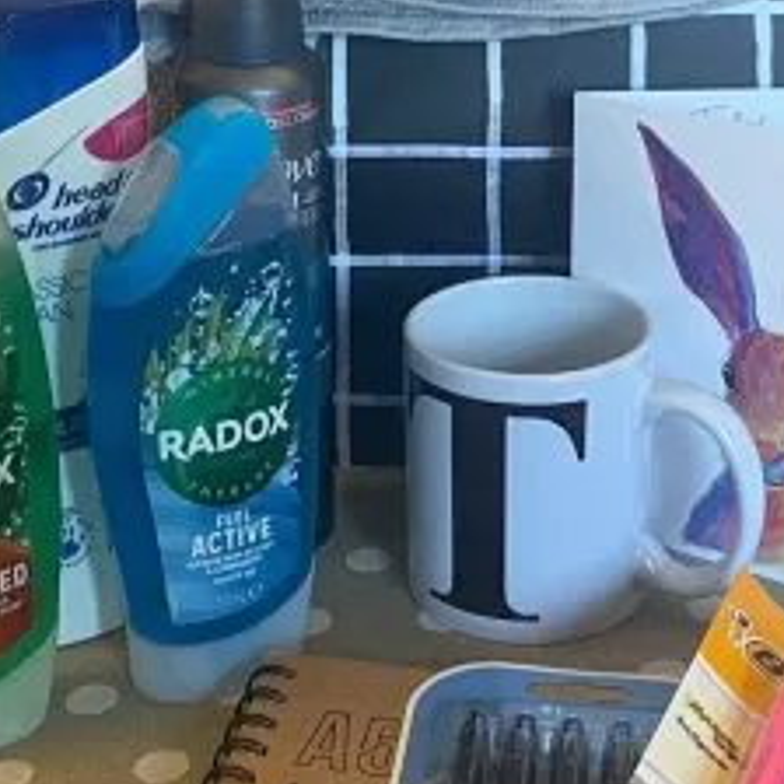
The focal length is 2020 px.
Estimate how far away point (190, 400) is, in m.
0.606
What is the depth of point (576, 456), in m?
0.649
